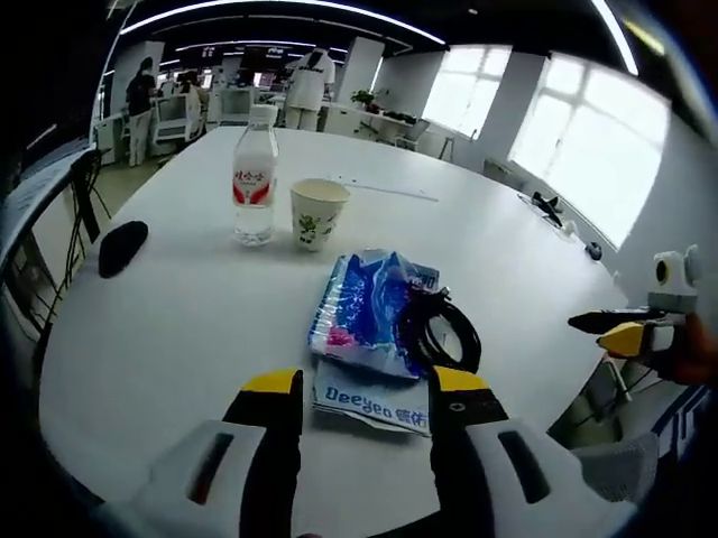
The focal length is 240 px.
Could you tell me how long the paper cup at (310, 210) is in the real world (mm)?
about 92 millimeters
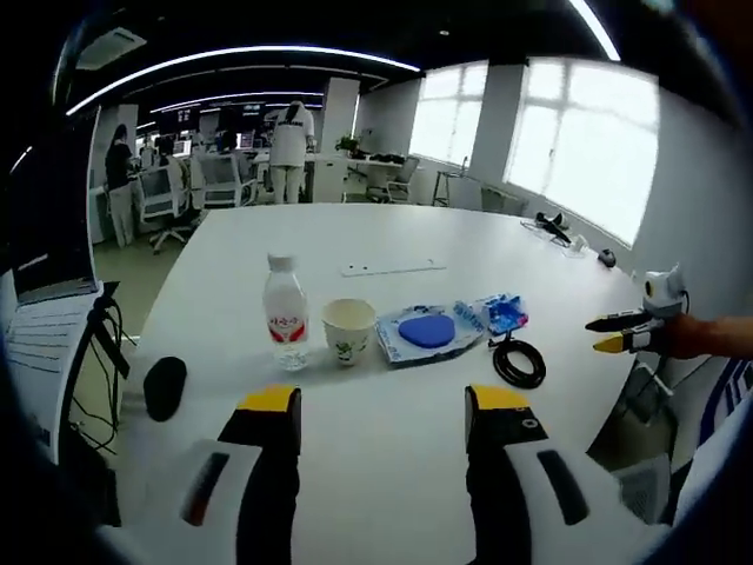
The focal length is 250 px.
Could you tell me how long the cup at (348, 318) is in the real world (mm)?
about 96 millimeters
